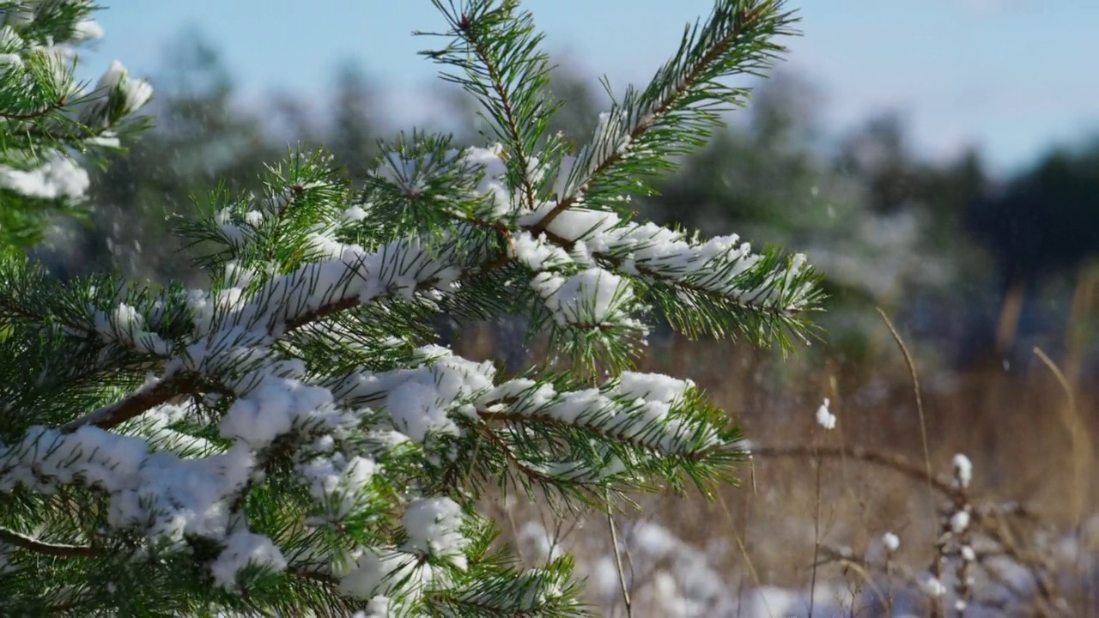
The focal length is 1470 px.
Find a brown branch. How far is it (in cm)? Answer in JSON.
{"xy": [862, 457], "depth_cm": 166.3}
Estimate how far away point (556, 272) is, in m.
1.026
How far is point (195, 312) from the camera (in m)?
1.082
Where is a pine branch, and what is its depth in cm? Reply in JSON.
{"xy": [136, 402], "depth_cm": 107.9}
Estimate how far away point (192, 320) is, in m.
1.077
